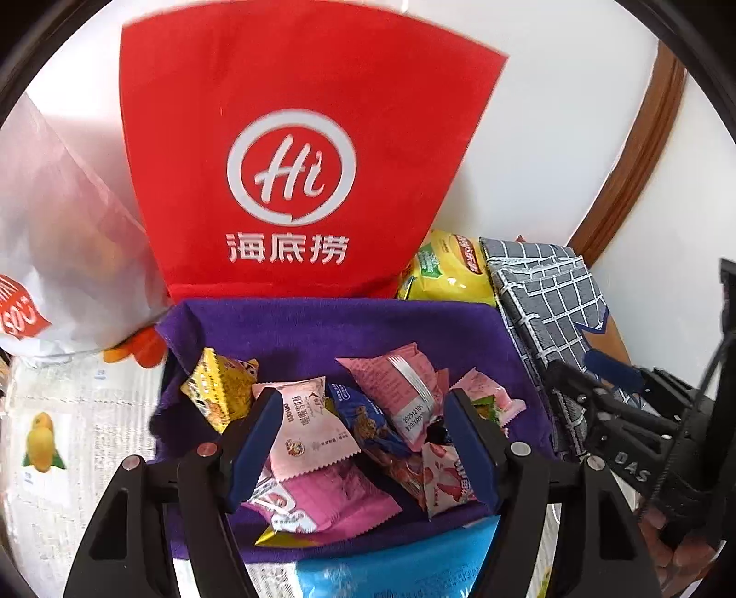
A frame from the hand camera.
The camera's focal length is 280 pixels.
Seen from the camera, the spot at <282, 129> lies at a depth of 13 centimeters.
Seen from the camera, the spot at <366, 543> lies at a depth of 14 centimeters.
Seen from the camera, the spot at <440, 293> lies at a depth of 30 centimeters.
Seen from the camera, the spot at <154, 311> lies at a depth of 23 centimeters.
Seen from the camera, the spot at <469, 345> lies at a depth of 30 centimeters.
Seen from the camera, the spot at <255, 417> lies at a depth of 9 centimeters.
